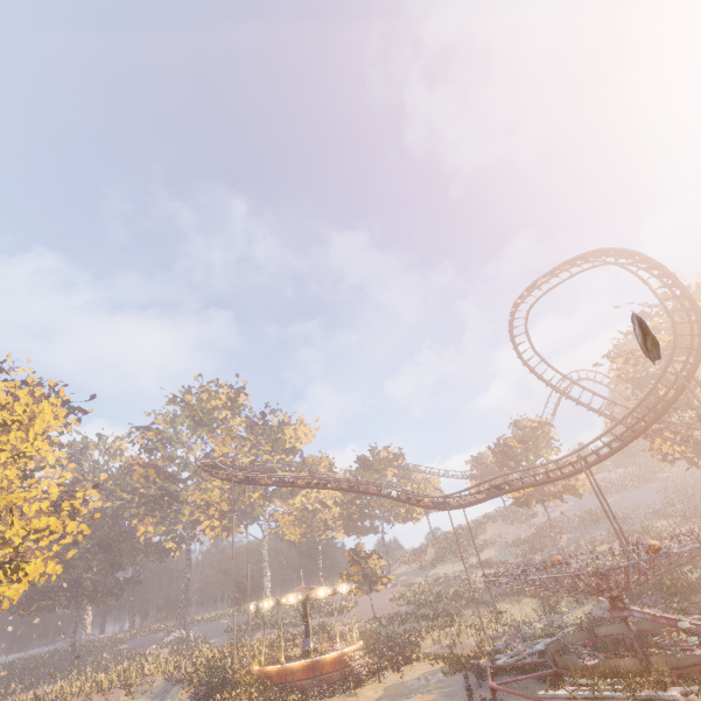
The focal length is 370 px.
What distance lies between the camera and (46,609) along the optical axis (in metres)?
50.7

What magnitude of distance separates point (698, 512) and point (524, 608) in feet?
79.1

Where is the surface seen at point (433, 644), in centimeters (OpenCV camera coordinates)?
(613, 2202, 2800)

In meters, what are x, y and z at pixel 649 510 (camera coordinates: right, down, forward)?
(36.07, 19.48, 45.80)

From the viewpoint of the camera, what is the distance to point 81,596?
4884 centimetres

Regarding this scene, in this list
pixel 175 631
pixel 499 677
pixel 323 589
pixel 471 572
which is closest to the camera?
pixel 499 677

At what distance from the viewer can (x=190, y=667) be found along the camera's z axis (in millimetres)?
34196

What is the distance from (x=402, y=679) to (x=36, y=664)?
200ft

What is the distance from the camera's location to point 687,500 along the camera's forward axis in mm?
46343

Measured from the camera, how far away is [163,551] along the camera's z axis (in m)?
68.0

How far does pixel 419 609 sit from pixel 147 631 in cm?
5242

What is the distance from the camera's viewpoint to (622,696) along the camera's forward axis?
10.5m

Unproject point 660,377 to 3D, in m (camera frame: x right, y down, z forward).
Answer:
(18.97, 1.71, 23.18)

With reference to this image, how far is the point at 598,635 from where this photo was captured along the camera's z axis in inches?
690

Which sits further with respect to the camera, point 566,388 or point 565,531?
point 566,388

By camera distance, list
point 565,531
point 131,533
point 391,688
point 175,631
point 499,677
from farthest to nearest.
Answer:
point 131,533 > point 175,631 > point 565,531 > point 391,688 > point 499,677

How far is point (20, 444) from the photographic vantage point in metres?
23.4

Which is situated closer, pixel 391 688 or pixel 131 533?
pixel 391 688

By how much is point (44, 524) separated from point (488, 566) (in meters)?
49.4

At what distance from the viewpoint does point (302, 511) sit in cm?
6499

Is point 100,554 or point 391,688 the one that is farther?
point 100,554

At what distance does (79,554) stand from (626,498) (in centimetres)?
8028

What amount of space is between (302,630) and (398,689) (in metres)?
31.6
